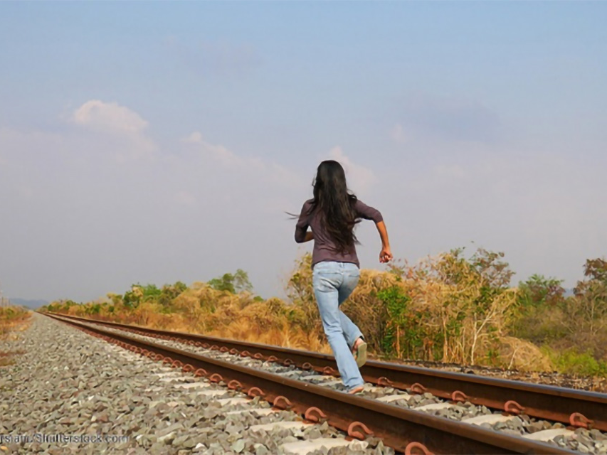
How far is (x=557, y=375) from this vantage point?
323 inches

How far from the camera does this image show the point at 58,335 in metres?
21.6

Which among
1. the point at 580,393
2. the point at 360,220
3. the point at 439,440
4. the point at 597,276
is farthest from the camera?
the point at 597,276

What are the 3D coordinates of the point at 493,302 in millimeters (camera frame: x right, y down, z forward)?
(3212, 1270, 10606)

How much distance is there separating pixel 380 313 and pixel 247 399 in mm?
6335

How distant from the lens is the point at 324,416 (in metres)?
4.88

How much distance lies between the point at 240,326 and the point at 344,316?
12.2 metres

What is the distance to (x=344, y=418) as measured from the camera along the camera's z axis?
15.4ft

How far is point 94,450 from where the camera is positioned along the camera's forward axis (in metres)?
4.76

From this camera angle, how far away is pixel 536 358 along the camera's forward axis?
1002 centimetres

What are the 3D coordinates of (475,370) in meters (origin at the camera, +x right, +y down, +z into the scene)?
(2.39, 1.98, 8.69)

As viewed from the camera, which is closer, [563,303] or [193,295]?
[563,303]

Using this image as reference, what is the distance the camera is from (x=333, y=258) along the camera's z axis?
5.59m

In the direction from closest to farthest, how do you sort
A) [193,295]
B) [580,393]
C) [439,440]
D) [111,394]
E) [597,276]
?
[439,440] → [580,393] → [111,394] → [597,276] → [193,295]

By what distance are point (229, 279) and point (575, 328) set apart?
36.9 metres

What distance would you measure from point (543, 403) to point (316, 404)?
178cm

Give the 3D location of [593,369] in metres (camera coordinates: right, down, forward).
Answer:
(4.18, 2.05, 9.07)

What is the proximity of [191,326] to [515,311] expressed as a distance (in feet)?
52.1

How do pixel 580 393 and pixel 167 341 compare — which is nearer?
pixel 580 393

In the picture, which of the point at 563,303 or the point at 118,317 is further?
the point at 118,317

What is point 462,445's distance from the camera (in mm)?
3535

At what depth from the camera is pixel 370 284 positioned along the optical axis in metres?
12.4

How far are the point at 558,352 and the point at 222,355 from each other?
629 cm
